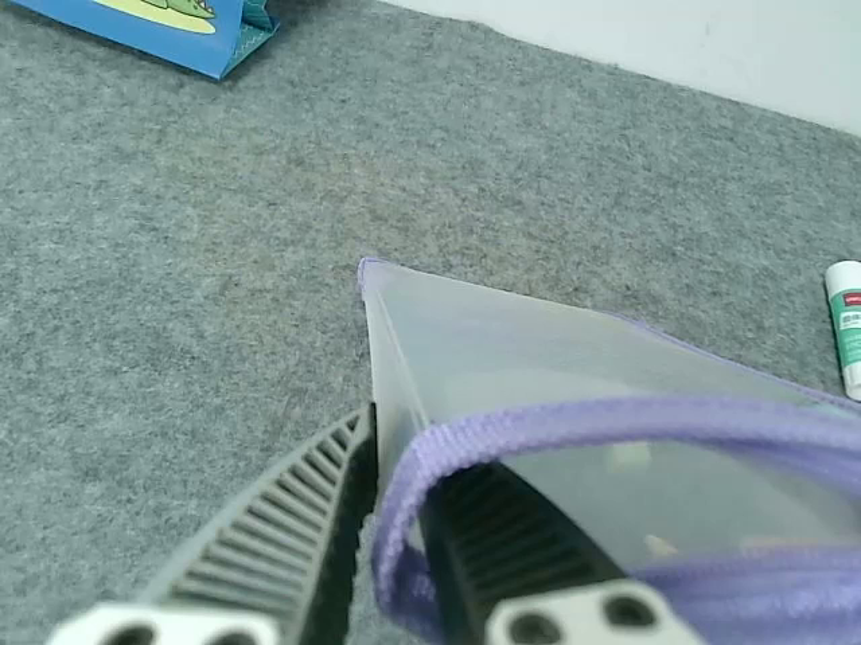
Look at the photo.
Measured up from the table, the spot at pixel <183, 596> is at 168mm.
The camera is 254mm above the table.
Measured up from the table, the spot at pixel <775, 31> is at 50mm.
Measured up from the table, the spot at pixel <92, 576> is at 0mm.
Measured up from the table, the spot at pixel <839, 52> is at 50mm.
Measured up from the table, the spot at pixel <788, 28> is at 55mm.
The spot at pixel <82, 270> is 0mm above the table.
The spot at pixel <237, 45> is 20mm above the table.
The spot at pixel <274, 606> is 171mm above the table.
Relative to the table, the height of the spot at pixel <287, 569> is 167mm.
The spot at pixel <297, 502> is 158mm above the table.
